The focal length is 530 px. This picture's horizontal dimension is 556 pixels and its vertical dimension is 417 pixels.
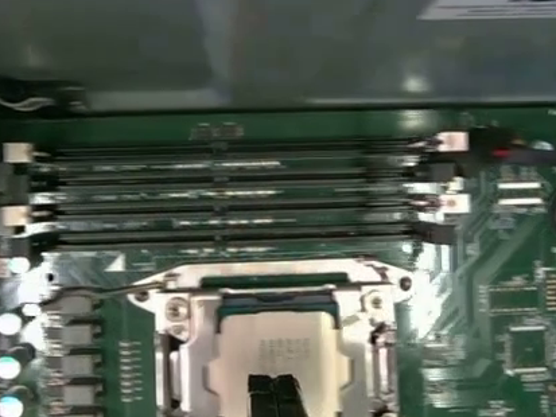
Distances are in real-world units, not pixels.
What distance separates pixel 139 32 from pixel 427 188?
0.121 metres

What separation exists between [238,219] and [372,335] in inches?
2.42

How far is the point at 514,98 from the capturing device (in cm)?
19.0

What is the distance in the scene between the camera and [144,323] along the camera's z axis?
189mm

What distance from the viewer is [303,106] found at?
0.187 m

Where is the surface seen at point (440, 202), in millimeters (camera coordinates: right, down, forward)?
(54, -2, 182)

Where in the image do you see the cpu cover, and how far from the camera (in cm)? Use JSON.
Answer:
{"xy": [182, 315], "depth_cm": 18.4}

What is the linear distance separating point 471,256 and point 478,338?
0.030 meters

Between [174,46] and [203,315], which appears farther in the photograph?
[203,315]

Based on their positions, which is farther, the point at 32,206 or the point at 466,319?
the point at 466,319

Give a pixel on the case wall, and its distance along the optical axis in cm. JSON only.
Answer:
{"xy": [247, 32], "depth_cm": 10.1}

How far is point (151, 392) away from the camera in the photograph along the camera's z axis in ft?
0.624

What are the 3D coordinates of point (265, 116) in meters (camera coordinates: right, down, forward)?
(-0.004, -0.033, 0.188)

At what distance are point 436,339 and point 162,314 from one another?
0.325 ft

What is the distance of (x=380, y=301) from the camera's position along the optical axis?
191mm

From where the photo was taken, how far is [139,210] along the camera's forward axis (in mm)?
186

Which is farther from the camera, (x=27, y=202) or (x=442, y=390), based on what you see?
(x=442, y=390)

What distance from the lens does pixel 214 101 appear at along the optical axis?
6.99 inches

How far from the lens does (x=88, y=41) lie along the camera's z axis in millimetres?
107
